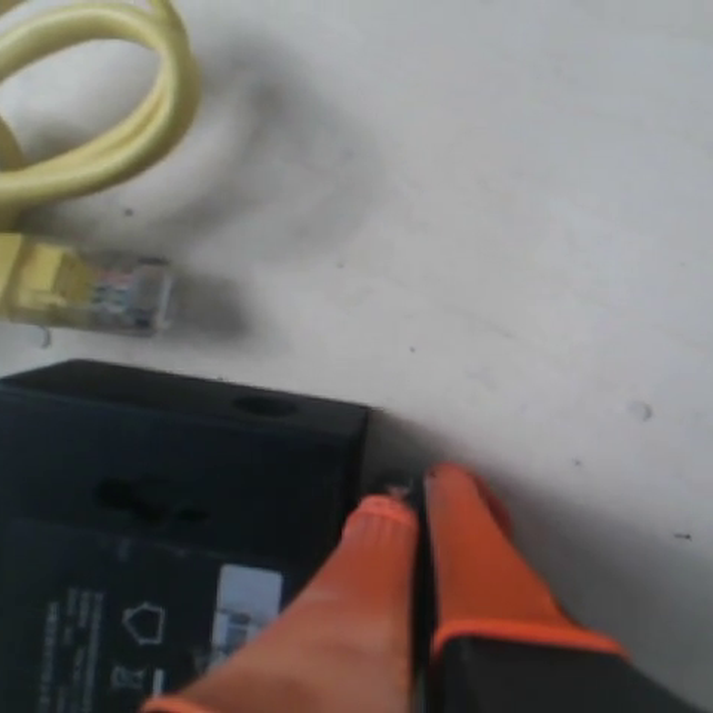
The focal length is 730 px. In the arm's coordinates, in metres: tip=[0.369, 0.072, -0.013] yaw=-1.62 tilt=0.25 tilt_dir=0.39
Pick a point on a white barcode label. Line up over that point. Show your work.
White barcode label: pixel (247, 593)
Where the gripper would land: (428, 510)
Offset right in the picture ≈ -0.024 m
Offset up in the picture ≈ -0.003 m
Picture right, in the arm's axes = (cos(yaw), sin(yaw)) = (cos(-1.62), sin(-1.62)) = (-0.049, -0.999)
Picture up, in the arm's axes = (-sin(yaw), cos(yaw)) = (0.999, -0.049)
Move = offset right * picture right + offset up * picture up = -0.024 * (-0.049, -0.999) + (-0.003) * (0.999, -0.049) = (-0.002, 0.024) m
Goal = tip + move = (0.369, 0.072) + (-0.002, 0.024) = (0.367, 0.096) m
Distance to move = sqrt((-0.002)^2 + 0.024^2) = 0.024 m
Lined up to begin with (within 0.02 m)? 0.024 >= 0.02, so no
